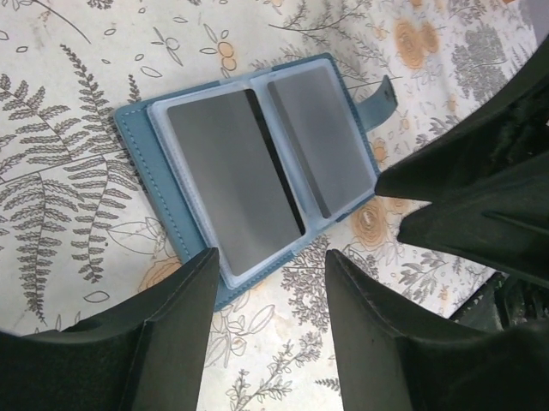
How far away from the viewer does the spot at pixel <510, 203> sit?
5.9 inches
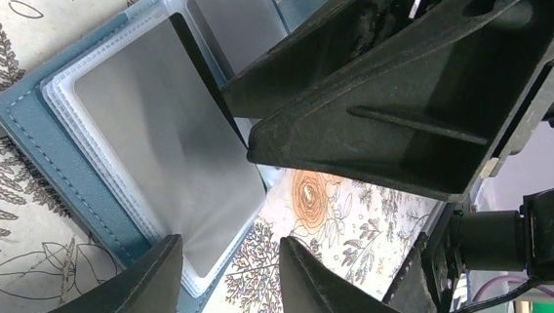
How far away from the viewer does the spot at pixel <492, 43> sit?
5.7 inches
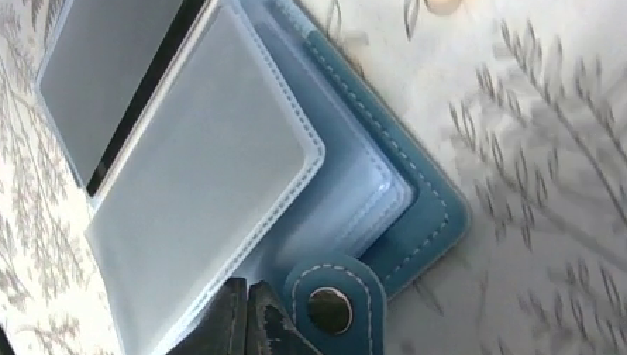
How far away from the viewer does the spot at pixel <47, 81> sit?
8.3 inches
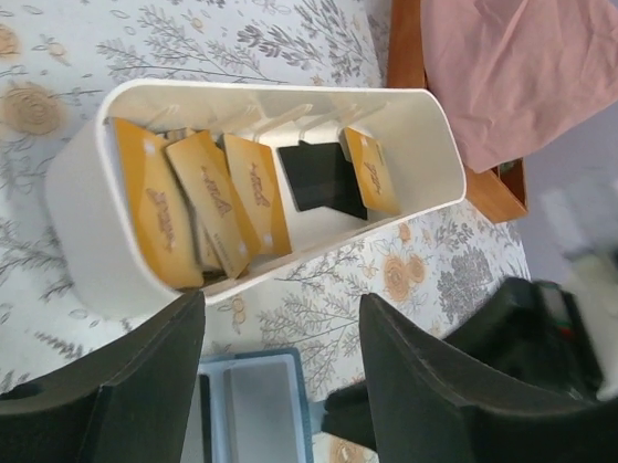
How far away from the viewer does the spot at pixel <431, 22> sit?
19.7 inches
